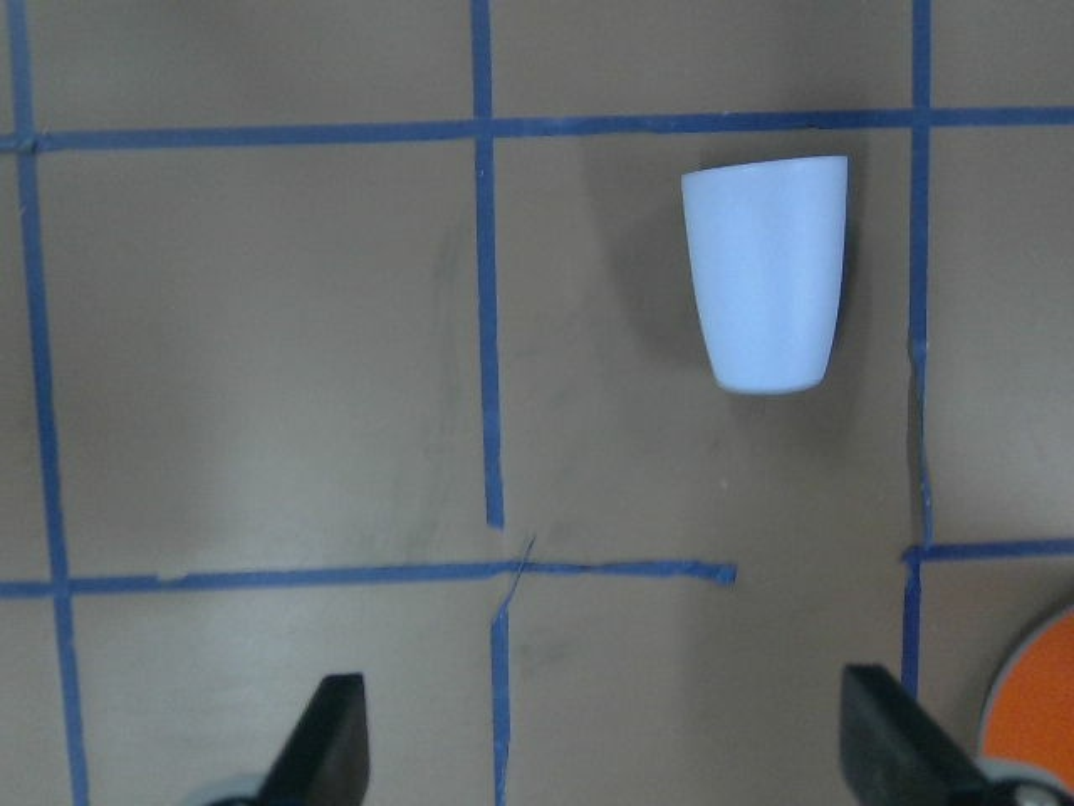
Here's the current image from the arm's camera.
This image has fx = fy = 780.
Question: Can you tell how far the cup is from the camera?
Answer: Around 358 mm.

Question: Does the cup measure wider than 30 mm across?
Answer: Yes.

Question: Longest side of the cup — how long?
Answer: 109 mm end to end.

